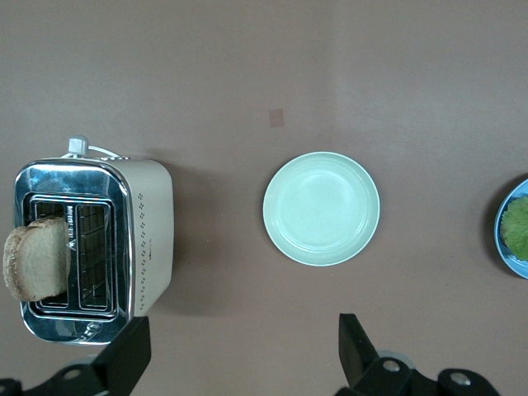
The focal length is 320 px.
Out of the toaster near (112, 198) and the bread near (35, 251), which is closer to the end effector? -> the toaster
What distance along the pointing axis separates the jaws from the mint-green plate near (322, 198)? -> 15.8 in
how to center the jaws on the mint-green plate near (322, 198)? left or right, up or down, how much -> right: 4.2 in, then up: 1.3 in
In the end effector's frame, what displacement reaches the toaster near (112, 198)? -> left: 7.1 in, then up: 1.8 in, then forward: 9.1 in
